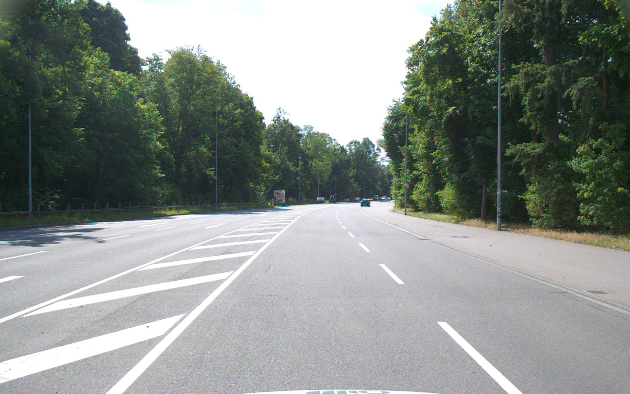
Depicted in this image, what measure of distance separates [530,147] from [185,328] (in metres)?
22.0

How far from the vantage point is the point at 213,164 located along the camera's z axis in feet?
214

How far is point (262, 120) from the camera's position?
76292 millimetres

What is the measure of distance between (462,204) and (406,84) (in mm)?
19798

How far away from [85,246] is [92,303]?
8.65 metres

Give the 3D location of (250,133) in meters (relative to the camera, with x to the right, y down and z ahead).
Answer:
(-9.59, -7.94, 73.47)

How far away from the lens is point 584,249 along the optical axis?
54.2 feet

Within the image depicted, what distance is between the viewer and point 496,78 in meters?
28.9

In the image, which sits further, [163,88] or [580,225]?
[163,88]

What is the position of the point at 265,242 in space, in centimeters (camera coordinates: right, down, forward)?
(-184, 155, 1782)

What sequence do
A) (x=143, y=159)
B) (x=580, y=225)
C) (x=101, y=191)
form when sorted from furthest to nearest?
(x=101, y=191) → (x=143, y=159) → (x=580, y=225)

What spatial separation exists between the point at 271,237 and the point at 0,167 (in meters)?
39.4

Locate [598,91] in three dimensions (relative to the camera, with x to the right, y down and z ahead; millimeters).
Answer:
(11879, -4156, 22631)

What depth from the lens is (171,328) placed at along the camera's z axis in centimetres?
609

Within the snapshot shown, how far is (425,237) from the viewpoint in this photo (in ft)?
73.4

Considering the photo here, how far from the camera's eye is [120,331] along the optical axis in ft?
19.4

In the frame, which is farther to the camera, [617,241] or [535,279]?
[617,241]

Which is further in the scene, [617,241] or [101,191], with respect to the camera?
[101,191]

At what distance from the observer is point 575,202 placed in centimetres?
2368

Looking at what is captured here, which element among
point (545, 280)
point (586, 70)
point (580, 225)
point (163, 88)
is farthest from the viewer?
point (163, 88)

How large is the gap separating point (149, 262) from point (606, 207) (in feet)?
54.5

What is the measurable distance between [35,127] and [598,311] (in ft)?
116

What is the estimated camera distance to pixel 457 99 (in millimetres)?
34065
